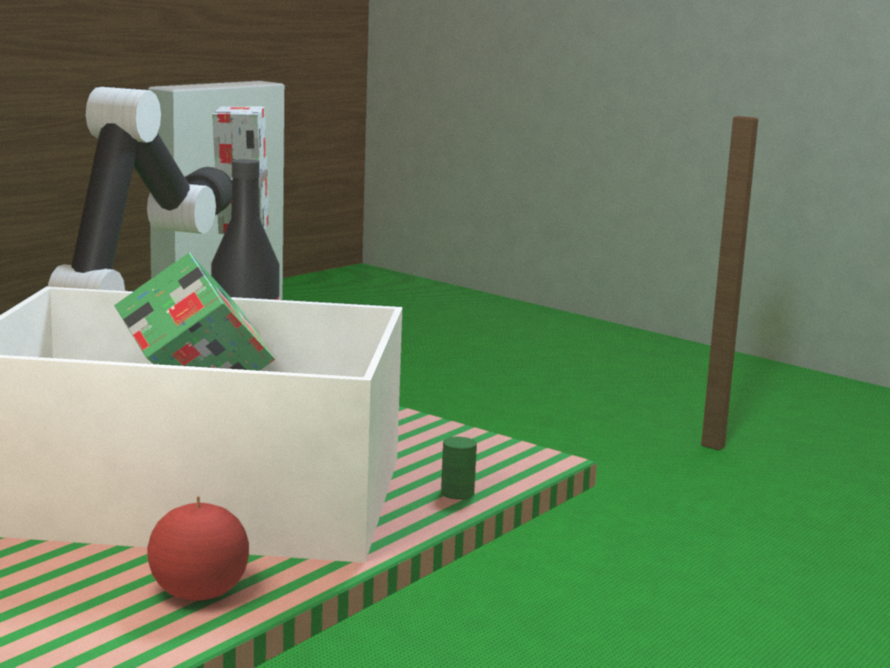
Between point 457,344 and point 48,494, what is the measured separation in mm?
3199

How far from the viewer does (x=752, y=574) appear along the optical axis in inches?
108.49

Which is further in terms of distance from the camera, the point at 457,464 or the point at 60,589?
the point at 457,464

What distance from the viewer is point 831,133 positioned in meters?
4.071

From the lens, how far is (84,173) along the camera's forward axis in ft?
14.431

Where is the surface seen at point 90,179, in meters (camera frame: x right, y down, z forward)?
(-0.455, -0.198, 1.712)

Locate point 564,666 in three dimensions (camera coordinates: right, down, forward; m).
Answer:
(0.210, 0.587, 2.353)

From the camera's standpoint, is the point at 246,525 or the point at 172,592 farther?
the point at 246,525

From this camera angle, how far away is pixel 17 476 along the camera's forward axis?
1191mm

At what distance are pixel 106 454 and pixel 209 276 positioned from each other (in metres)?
0.203

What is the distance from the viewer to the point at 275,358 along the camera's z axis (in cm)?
141.1

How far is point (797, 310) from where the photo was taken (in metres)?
4.247

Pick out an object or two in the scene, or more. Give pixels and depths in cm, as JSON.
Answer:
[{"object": "cylinder", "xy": [458, 467], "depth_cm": 132.8}]

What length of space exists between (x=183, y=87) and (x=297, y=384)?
6.360 ft

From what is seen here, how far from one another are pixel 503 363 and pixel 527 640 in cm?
179.4

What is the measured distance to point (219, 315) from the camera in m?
1.231

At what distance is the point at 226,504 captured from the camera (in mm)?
1182

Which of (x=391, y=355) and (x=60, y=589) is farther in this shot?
(x=391, y=355)
